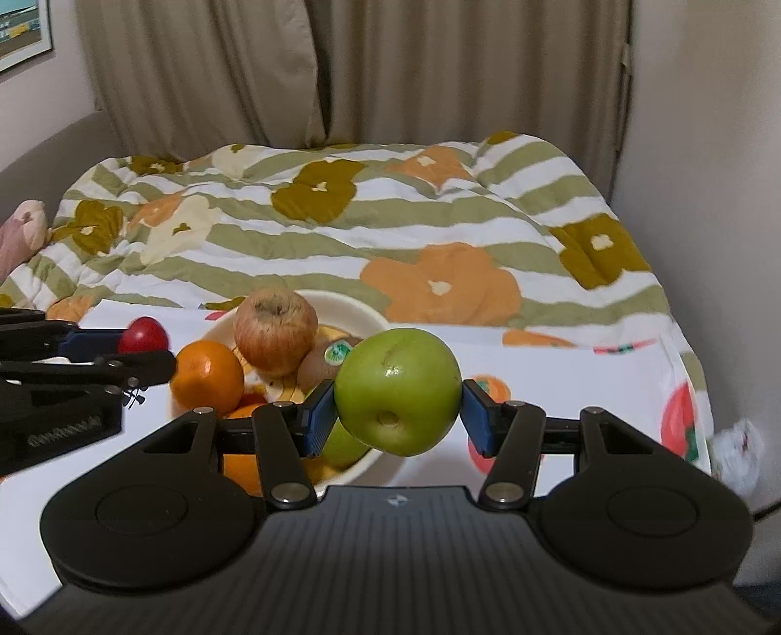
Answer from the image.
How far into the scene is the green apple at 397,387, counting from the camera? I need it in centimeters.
approx. 11.5 cm

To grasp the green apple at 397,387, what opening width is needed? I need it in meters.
approx. 0.044 m

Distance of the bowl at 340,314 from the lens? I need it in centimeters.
approx. 32.5 cm

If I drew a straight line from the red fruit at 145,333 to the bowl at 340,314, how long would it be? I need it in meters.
approx. 0.185 m

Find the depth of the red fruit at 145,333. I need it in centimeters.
approx. 16.0 cm

